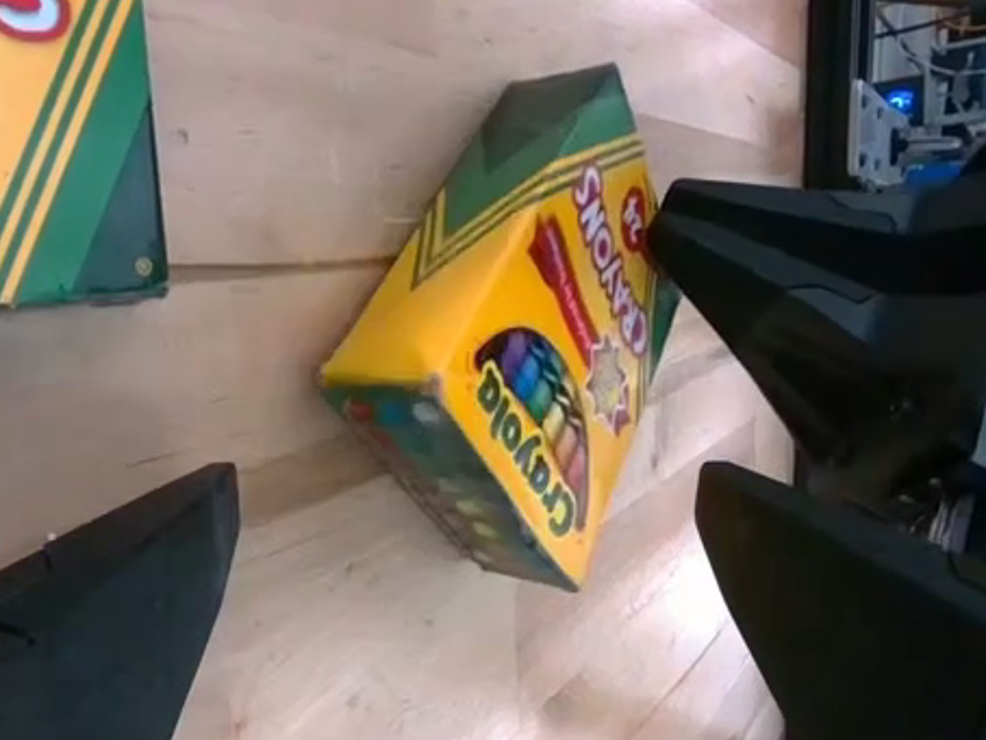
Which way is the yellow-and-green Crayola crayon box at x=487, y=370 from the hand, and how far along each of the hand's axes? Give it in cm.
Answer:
Move the gripper 0.3 centimeters right, 1.3 centimeters up and 1.8 centimeters forward.
